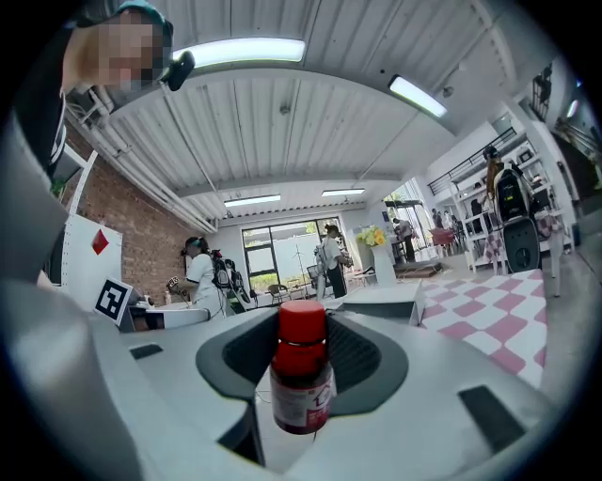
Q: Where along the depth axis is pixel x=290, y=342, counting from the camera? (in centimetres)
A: 8.2 centimetres.
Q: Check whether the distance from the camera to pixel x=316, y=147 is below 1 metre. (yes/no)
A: no
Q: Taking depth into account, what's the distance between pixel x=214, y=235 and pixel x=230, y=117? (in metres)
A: About 3.696 metres, straight-line.
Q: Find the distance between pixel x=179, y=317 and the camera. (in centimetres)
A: Somewhere near 16.1 centimetres.
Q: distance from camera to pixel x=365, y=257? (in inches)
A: Depth: 167.0 inches.
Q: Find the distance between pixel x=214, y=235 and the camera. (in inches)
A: Roughly 165.4 inches.
